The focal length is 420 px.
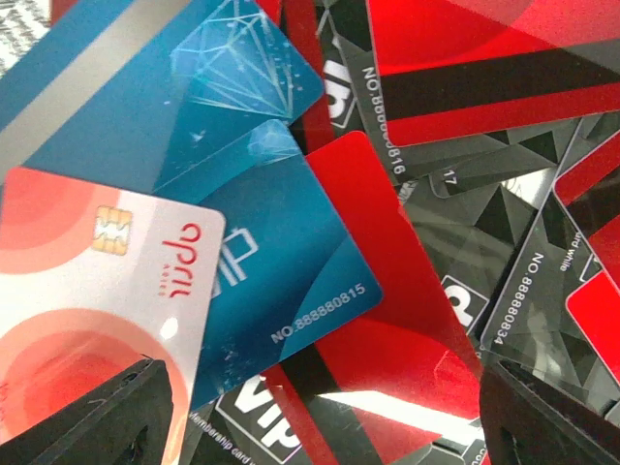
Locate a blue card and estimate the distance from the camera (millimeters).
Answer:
[294,271], 107 millimeters

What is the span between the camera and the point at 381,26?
10.1 centimetres

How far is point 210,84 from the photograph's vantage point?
10.1 cm

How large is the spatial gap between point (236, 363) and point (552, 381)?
88 mm

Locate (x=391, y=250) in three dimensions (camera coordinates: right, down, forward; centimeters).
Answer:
(2.1, 0.5, 10.8)

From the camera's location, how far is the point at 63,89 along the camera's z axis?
0.329 feet

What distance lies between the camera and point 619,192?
10.9 cm

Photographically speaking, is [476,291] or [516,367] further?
[476,291]

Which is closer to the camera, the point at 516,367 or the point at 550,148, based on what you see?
the point at 516,367

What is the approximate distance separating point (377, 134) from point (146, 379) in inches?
2.97

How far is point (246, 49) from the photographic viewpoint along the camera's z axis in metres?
0.10

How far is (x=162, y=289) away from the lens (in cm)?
10.7

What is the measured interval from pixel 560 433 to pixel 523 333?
0.06 meters

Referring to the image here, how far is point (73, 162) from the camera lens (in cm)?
10.3

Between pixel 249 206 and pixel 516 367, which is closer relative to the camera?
pixel 516 367

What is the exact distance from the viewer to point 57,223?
104 mm

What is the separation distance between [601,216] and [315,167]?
78mm

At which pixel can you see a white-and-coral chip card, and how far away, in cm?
(91, 281), 10.6 cm

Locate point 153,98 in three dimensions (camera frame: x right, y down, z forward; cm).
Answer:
(-3.7, -3.2, 10.1)
